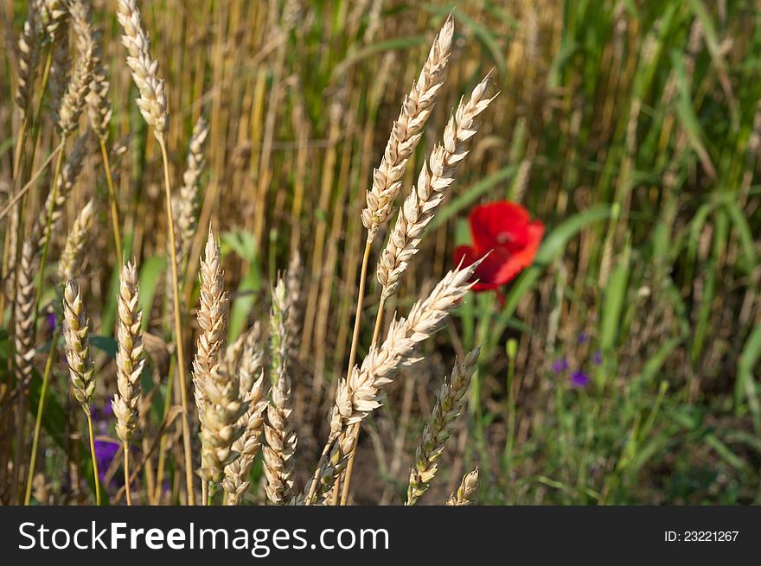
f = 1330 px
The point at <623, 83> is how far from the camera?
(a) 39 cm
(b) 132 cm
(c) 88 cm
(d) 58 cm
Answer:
(c) 88 cm
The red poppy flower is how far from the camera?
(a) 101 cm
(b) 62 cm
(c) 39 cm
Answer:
(b) 62 cm
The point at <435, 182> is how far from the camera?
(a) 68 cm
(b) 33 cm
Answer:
(b) 33 cm
